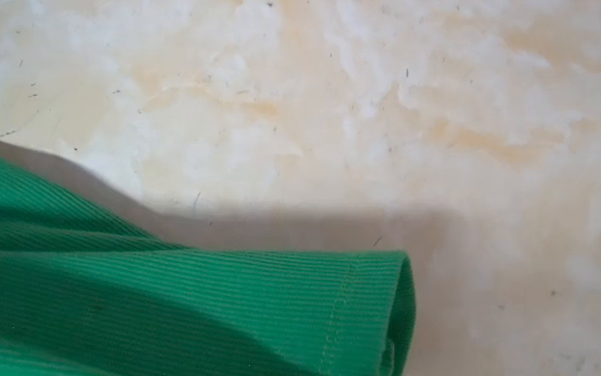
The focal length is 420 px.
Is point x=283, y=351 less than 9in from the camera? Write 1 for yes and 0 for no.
1
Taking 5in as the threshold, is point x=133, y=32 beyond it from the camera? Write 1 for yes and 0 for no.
1
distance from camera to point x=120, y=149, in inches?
7.8in
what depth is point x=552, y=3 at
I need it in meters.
0.200m
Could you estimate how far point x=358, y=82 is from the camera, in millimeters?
197mm
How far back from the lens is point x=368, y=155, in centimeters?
18.8cm
